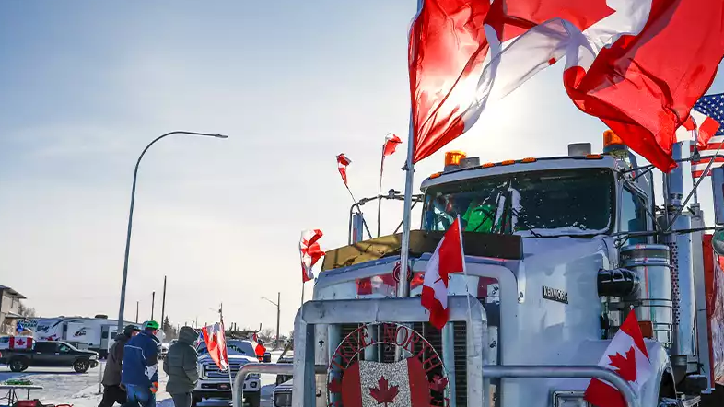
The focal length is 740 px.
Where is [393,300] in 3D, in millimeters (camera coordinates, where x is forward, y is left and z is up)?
(3929, -172, -520)

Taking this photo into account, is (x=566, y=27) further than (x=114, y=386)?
No

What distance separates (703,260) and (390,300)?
5.02 metres

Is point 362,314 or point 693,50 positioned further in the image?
point 693,50

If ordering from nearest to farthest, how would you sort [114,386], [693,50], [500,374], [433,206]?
[500,374] < [693,50] < [433,206] < [114,386]

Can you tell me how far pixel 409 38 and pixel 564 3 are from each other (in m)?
1.25

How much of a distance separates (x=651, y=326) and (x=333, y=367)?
2178 millimetres

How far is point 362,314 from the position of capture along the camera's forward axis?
3999mm

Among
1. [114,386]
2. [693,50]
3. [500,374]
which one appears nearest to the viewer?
[500,374]

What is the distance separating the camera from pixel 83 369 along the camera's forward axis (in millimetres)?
38827

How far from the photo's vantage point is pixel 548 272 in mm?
4354

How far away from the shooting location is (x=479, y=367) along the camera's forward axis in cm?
364

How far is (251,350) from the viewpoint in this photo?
2167 centimetres

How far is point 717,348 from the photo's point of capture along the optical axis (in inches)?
295

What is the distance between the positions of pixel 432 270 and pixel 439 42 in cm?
236

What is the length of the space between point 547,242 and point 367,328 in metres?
1.42

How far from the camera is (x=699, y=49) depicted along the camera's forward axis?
17.9 ft

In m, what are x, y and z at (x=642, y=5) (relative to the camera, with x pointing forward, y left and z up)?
(5.60, -2.15, 1.51)

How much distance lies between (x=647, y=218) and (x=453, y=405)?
3.10 m

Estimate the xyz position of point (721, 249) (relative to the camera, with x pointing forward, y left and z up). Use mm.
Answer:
(5101, -2575, -324)

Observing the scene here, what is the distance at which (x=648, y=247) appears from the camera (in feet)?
16.4

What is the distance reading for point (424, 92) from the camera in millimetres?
5371

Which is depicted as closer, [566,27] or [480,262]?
[480,262]
